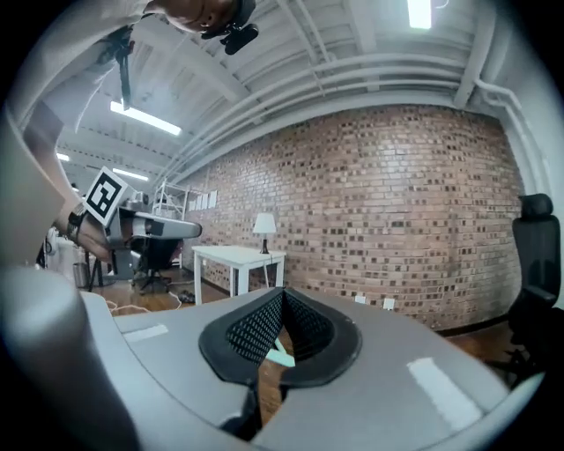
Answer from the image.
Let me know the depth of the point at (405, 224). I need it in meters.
It's 0.871 meters away.

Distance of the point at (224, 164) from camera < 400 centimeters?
yep

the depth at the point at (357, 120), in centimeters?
I'd estimate 113.5 centimeters.

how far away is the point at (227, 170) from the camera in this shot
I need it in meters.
Depth: 2.108 meters.

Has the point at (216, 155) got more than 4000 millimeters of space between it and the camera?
nope

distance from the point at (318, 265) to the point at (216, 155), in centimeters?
Around 272.8 centimeters.

